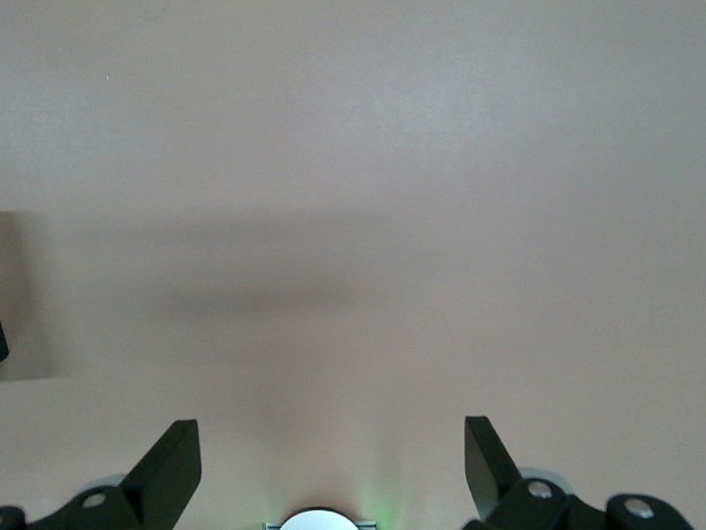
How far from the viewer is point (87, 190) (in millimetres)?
618

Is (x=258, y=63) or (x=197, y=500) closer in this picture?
(x=258, y=63)

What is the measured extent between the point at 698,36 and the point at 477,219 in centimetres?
35.1

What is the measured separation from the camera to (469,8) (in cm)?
54.9

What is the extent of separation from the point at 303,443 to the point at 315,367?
13.1 cm

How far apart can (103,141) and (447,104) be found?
1.503 ft

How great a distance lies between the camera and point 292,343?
2.182 ft

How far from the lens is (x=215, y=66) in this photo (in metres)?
0.575

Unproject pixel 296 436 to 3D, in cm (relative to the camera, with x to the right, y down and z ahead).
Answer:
(-8.7, 26.7, 70.3)

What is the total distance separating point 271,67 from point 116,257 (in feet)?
1.116

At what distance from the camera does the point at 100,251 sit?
639 mm

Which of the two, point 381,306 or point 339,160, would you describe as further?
point 381,306

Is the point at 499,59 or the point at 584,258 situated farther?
the point at 584,258

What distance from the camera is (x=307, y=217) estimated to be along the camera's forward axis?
24.38 inches

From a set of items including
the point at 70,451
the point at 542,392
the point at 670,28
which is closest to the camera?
the point at 670,28

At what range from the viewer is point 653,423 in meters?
0.679

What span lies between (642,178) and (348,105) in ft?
1.335

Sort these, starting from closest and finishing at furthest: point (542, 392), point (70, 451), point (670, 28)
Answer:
point (670, 28), point (542, 392), point (70, 451)

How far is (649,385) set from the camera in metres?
0.664

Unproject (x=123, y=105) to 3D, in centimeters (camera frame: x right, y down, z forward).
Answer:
(-30.0, -20.9, 59.0)

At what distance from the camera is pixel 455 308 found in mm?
645

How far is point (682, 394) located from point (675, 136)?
385 millimetres

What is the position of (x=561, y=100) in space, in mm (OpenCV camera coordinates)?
(271, -213, 572)
